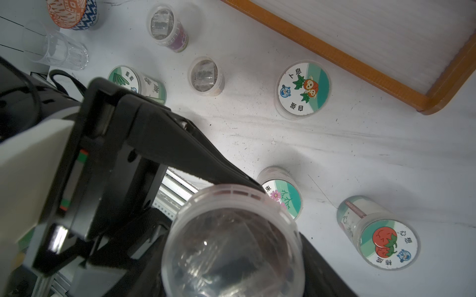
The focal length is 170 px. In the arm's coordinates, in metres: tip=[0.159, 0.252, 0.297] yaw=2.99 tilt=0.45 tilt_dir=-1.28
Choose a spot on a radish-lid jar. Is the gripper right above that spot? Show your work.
Radish-lid jar: at (303, 88)
Spot straight below the gripper: (232, 243)
Gap right in the image ≈ 0.074 m
Gap up in the image ≈ 0.128 m
Image right, in the arm's axes = (cos(yaw), sin(yaw)) = (cos(2.99), sin(2.99)) = (-0.989, 0.151)
Image up, in the arm's axes = (-sin(yaw), cos(yaw)) = (-0.151, -0.989)
Move = gap right × image right + gap up × image up = 0.074 × (-0.989, 0.151) + 0.128 × (-0.151, -0.989) = (-0.093, -0.115) m
Target = tip + move = (0.159, 0.252) + (-0.093, -0.115) = (0.066, 0.137) m
Distance to move = √((-0.093)² + (-0.115)²) = 0.148 m
Lined up (within 0.02 m)? 0.148 ≥ 0.02, so no
